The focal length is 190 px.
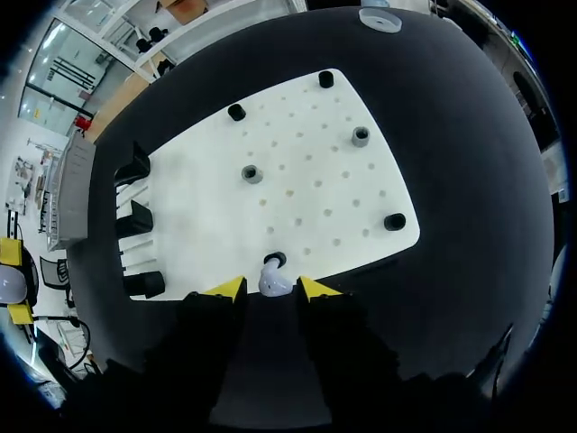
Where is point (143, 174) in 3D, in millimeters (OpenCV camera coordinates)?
(-141, -38, 162)

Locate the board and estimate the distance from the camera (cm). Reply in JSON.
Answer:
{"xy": [306, 180], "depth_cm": 12.7}

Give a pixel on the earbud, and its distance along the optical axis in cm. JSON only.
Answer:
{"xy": [275, 282], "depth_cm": 9.3}

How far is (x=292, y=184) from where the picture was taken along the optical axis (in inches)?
5.09

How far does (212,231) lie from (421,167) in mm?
168

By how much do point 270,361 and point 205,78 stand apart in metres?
0.307

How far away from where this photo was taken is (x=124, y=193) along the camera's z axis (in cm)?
18.2

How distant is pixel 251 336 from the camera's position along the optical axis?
127 mm

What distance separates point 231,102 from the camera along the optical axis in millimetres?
162

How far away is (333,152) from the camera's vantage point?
0.410ft

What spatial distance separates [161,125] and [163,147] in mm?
48

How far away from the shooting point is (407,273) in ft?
0.346

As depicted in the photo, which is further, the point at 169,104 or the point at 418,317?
the point at 169,104

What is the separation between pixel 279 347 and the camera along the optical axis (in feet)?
0.396

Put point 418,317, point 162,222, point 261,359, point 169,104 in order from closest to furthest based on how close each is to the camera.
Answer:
point 418,317 < point 261,359 < point 162,222 < point 169,104

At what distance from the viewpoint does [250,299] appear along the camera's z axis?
131mm

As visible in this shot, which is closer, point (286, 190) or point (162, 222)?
point (286, 190)

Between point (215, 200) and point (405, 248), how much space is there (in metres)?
0.142

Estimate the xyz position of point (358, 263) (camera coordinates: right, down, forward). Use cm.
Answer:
(5.2, 3.4, 11.2)
